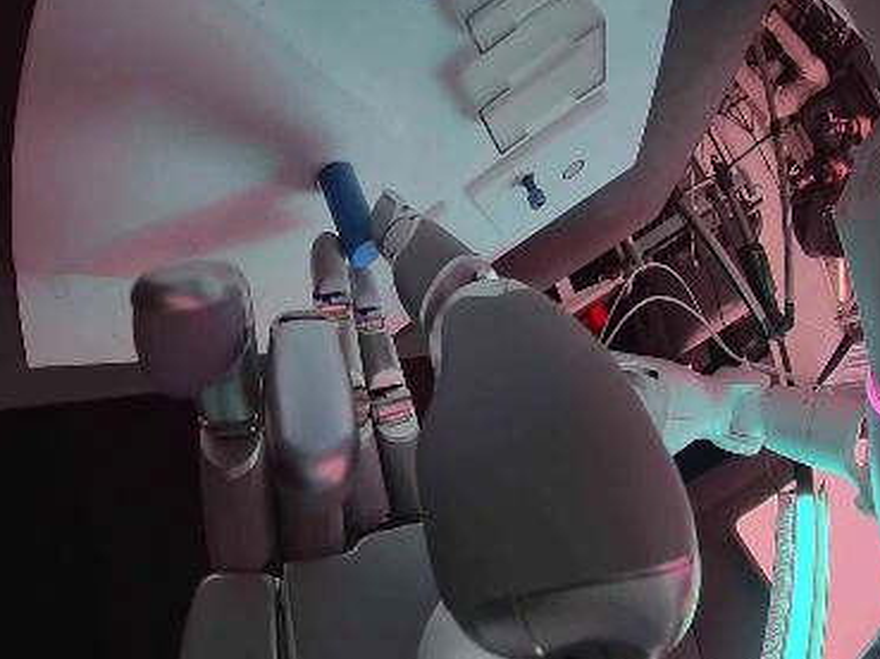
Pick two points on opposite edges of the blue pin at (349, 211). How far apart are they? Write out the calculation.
Real size ~ 4.6 cm
Edges: (331, 163), (369, 266)
Apparent size = sqrt((369 - 331)**2 + (266 - 163)**2) = 110 px
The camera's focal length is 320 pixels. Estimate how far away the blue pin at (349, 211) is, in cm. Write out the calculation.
Depth = focal length * real size / apparent size = 320 * 4.6 / 110 = 13.4 cm
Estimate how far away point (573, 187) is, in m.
0.292
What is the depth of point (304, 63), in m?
0.093
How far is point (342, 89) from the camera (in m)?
0.111
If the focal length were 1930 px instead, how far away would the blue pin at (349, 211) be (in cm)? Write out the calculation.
Depth = focal length * real size / apparent size = 1930 * 4.6 / 110 = 80.7 cm
